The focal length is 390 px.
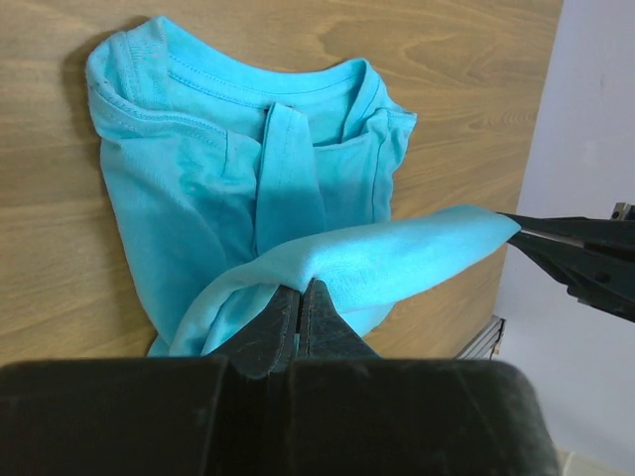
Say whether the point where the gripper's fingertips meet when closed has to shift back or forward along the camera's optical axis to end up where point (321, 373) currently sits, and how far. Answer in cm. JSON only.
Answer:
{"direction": "back", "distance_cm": 11.7}

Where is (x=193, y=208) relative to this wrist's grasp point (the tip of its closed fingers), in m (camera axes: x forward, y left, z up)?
(0.057, 0.061, 0.035)

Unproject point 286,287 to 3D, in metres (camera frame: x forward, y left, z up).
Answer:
(0.130, 0.011, -0.015)

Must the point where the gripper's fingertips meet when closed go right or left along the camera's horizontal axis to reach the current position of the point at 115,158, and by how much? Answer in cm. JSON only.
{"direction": "left", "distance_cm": 8.9}

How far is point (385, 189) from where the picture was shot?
0.339 meters

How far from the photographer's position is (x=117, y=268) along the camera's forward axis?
0.665ft

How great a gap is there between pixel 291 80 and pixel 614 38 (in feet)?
2.036

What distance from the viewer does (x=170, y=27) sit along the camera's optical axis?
0.588ft

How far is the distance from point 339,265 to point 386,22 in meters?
0.237

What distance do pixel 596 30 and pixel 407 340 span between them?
56.7cm

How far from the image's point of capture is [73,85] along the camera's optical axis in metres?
0.166

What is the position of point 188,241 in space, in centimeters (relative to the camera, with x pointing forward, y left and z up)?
(20.8, 7.1, 0.1)

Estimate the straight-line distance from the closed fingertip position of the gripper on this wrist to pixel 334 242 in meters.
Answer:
0.028

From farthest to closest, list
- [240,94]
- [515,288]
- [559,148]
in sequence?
[515,288]
[559,148]
[240,94]

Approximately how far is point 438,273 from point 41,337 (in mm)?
196

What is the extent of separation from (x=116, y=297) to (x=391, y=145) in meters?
0.240

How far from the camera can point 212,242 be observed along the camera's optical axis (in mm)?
215

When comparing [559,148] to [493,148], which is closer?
[493,148]

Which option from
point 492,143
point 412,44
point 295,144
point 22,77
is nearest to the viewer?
point 22,77

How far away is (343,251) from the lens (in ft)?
0.550

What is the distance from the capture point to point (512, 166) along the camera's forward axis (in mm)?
635

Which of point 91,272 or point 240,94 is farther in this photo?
point 240,94

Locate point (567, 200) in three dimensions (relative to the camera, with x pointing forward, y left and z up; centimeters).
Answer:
(69.6, -44.6, 7.7)

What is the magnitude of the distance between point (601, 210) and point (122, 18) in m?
0.762

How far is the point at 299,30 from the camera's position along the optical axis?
24.5 centimetres

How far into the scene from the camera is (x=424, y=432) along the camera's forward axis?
30 mm
